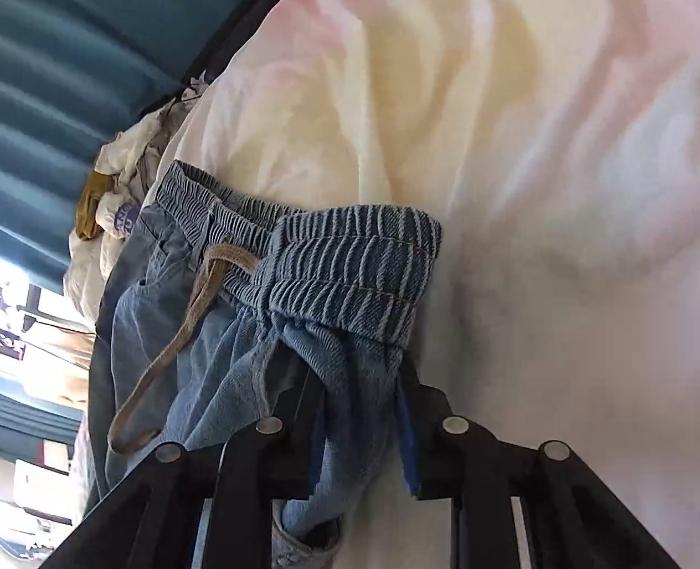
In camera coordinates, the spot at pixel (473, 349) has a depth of 13.0 cm.
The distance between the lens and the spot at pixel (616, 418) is 8.3 cm.
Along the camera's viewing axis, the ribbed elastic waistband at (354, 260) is 11.3 cm out.
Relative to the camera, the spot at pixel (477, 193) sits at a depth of 14.1 cm.
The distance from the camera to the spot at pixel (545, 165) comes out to 11.6 cm.
